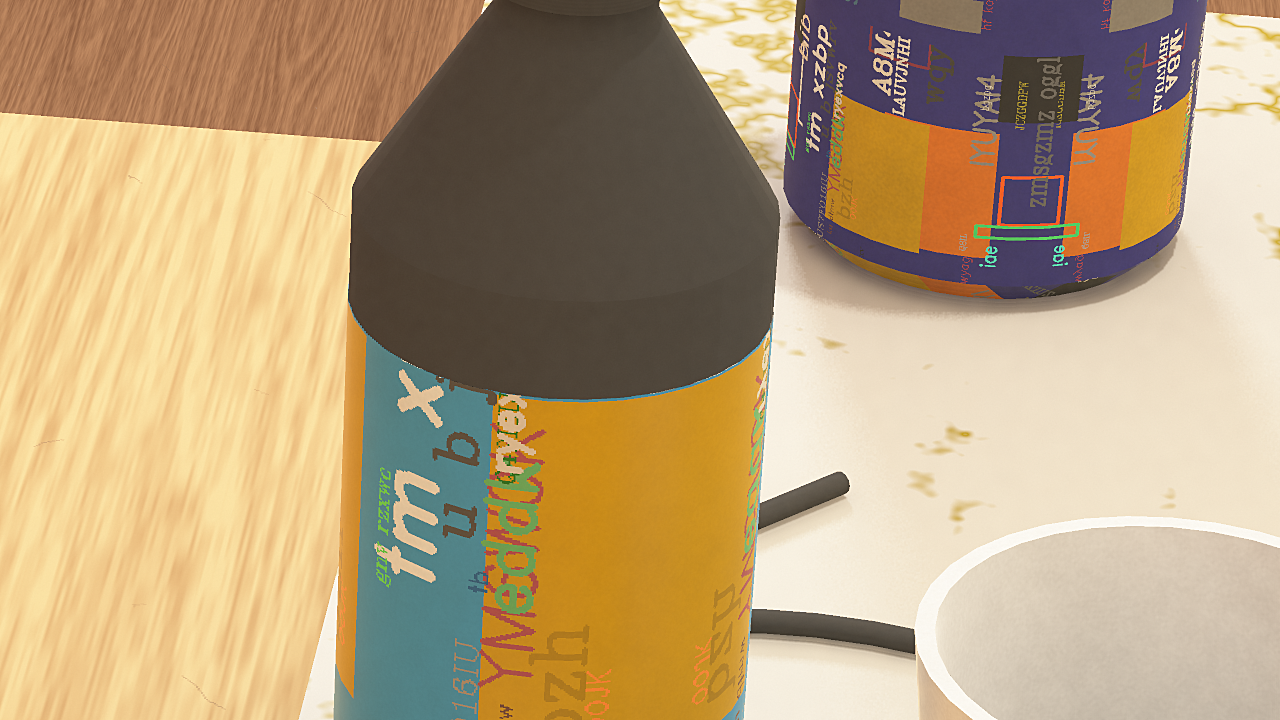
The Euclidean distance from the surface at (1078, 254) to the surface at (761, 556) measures 4.9 inches.
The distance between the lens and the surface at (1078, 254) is 44.8 inches.
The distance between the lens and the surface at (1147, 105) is 44.5 inches.
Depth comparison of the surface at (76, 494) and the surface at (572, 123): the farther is the surface at (76, 494).
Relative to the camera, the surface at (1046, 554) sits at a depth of 34.0 inches.
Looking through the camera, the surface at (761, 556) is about 41.3 inches away.
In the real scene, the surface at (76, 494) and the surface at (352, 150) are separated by 6.3 inches, point to point.
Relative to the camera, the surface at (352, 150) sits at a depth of 47.0 inches.
